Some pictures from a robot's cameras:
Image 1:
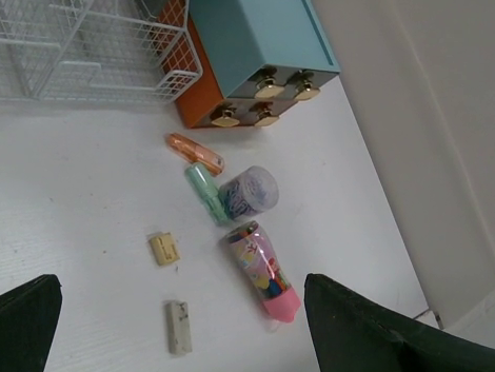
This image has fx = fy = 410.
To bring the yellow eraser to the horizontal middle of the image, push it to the right.
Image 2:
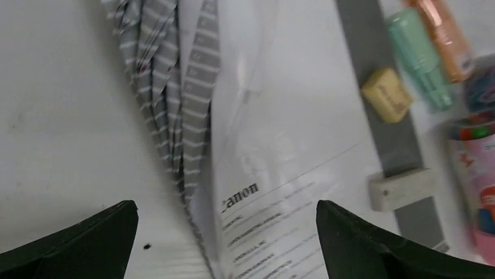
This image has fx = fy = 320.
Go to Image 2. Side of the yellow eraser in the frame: right.
